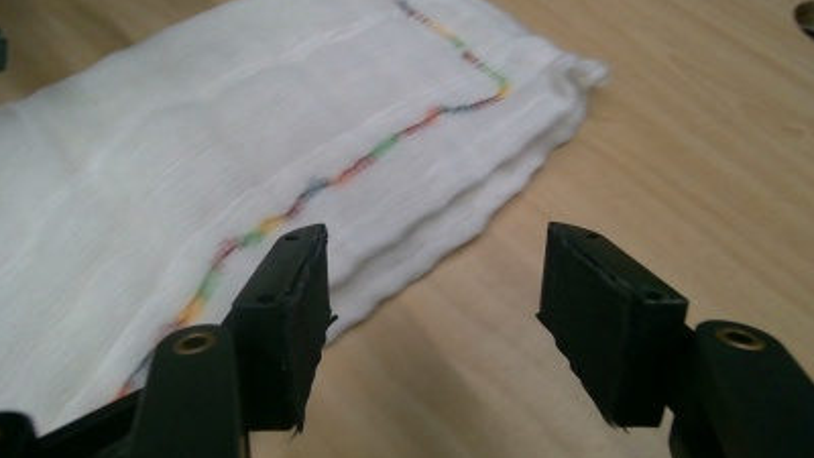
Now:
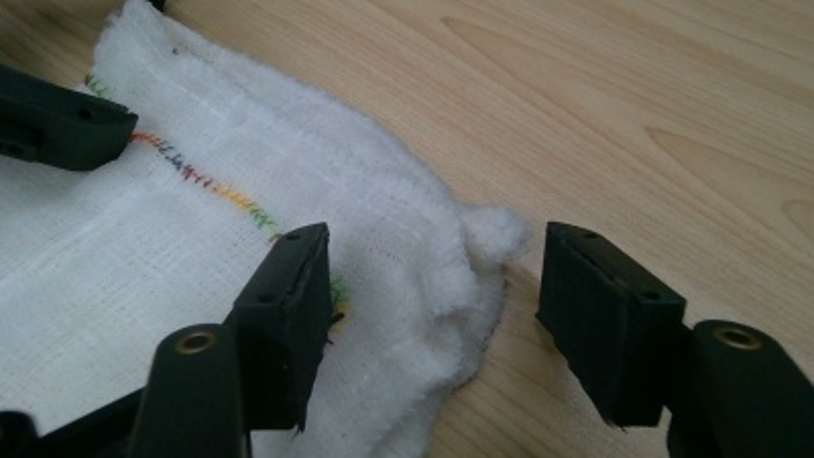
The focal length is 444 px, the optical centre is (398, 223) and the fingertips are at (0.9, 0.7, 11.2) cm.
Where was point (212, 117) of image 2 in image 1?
out of view
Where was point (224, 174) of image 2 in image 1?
[435, 18]
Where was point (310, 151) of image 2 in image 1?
[483, 18]
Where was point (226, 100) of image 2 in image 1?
out of view
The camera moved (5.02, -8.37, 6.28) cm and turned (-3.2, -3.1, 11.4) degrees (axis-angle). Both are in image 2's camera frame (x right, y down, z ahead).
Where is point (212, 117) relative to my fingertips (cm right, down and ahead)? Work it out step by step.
In image 1: out of view, so can't triangulate
Depth by eye: about 11.2 cm
Right of the camera = (x - centre x) * depth / focal length = (212 - 398) * 11.2 / 444 = -4.7 cm
Down from the camera = (y - centre y) * depth / focal length = (117 - 223) * 11.2 / 444 = -2.7 cm
From the fingertips = (right, down, depth) - fingertips = (-4.7, -2.7, 11.2) - (0.9, 0.7, 11.2) = (-5.6, -3.4, 0.0) cm
Between the fingers? no
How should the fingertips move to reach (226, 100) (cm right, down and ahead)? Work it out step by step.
In image 1: out of view, so can't triangulate
Depth by eye: about 11.5 cm
Right of the camera = (x - centre x) * depth / focal length = (226 - 398) * 11.5 / 444 = -4.5 cm
Down from the camera = (y - centre y) * depth / focal length = (100 - 223) * 11.5 / 444 = -3.2 cm
From the fingertips = (right, down, depth) - fingertips = (-4.5, -3.2, 11.5) - (0.9, 0.7, 11.2) = (-5.4, -3.9, 0.3) cm
Between the fingers? no
